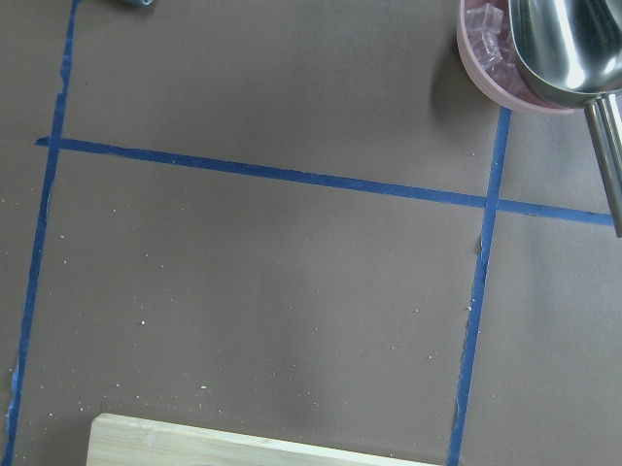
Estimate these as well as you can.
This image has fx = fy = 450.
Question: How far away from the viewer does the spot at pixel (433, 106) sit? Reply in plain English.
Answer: I'd estimate 15.8 in.

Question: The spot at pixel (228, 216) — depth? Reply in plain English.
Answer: It's 16.1 in away.

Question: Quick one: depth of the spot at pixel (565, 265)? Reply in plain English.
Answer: Depth: 15.7 in.

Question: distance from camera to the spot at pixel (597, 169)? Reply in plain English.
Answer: Its depth is about 15.6 in.

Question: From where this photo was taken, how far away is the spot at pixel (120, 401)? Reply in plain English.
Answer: 16.2 in or so.

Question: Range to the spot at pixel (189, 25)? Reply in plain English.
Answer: Estimated at 16.1 in.

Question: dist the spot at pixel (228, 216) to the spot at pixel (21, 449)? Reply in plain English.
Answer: They're about 11.4 in apart.

